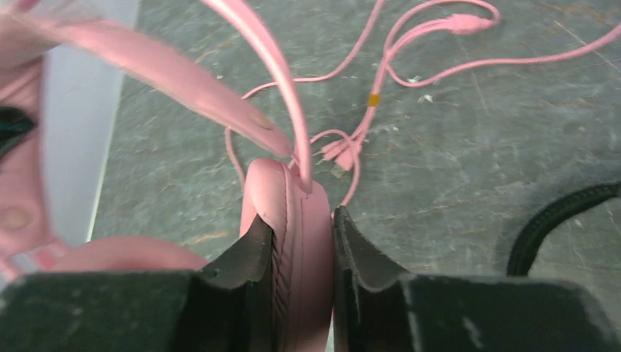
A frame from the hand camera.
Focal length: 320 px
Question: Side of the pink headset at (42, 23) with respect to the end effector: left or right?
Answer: left

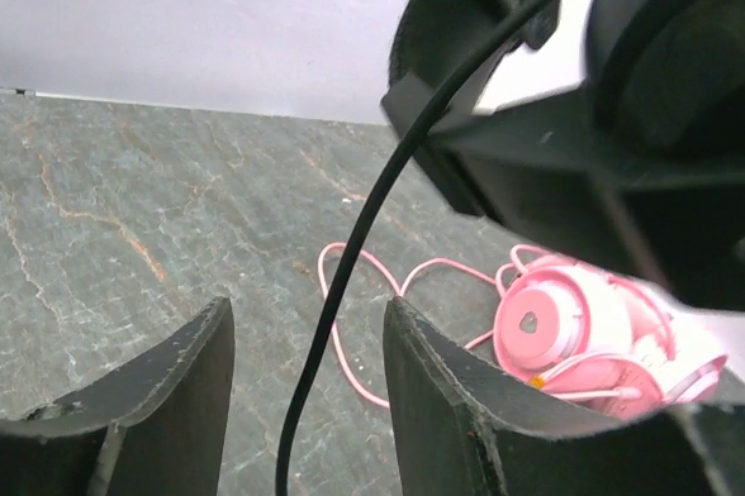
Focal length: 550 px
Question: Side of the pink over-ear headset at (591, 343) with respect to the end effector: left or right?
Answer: right

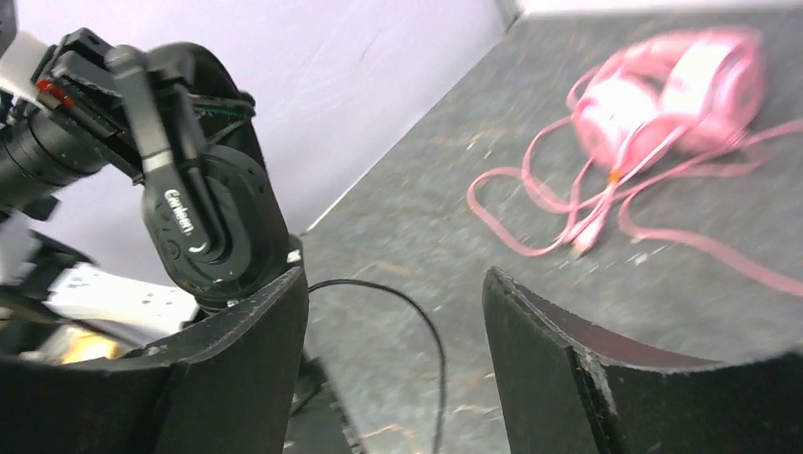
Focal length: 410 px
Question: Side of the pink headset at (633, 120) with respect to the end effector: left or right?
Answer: right

